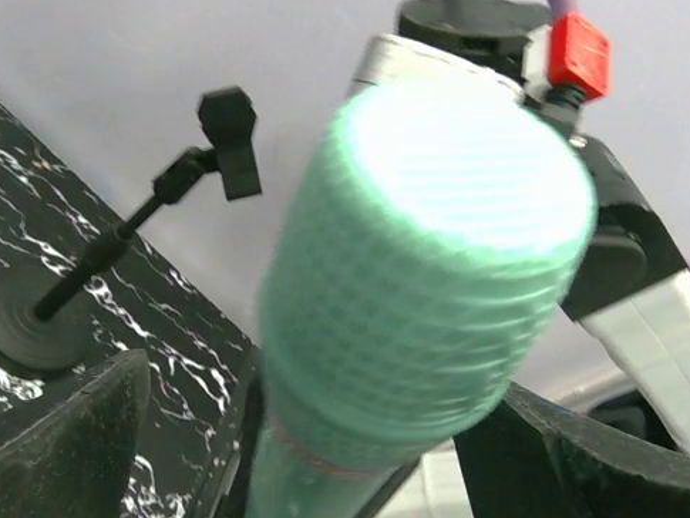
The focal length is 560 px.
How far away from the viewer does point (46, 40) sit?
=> Roughly 58.3 centimeters.
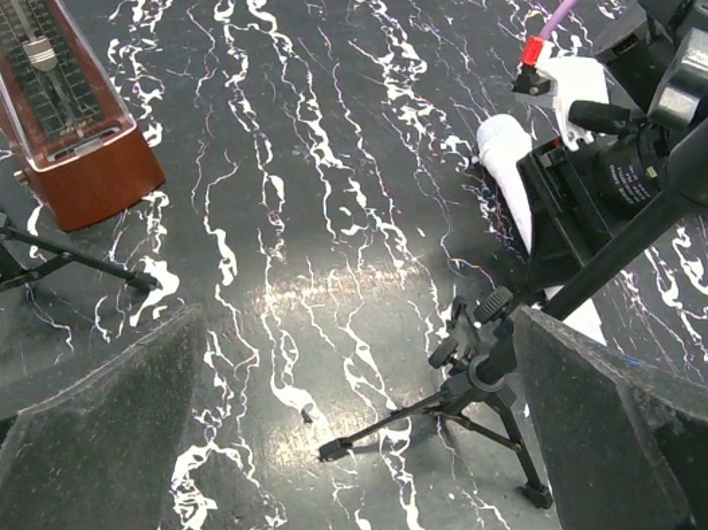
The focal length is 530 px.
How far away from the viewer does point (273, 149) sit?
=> Roughly 49.0 centimeters.
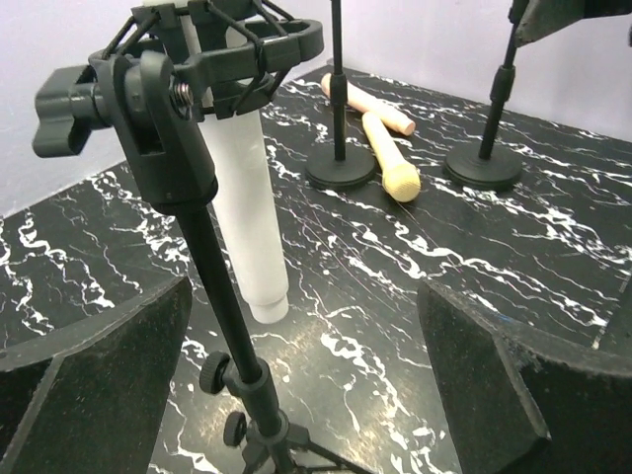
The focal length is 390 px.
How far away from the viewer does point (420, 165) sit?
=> Roughly 59.5 centimeters.
